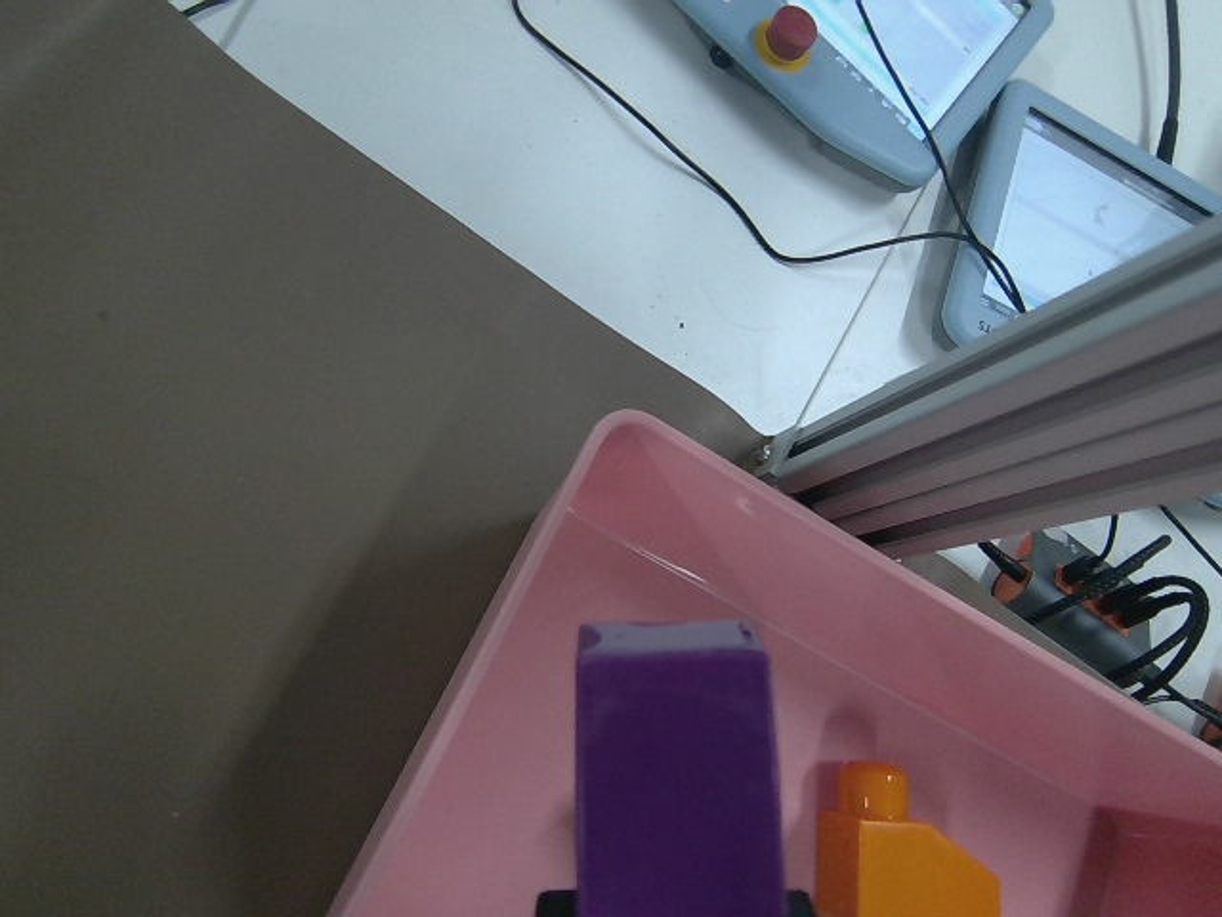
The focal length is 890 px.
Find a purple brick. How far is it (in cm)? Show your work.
Location: (676, 736)
Opposite edges: (577, 768), (776, 768)
Size in the image = 776 − 577 = 199 px
Real size ≈ 3.1 cm
Distance from the camera = focal length × real size ÷ size in the image = 890 × 3.1 ÷ 199 = 13.9 cm
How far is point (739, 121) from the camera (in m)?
0.566
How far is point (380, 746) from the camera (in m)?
0.318
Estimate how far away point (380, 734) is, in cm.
31.9
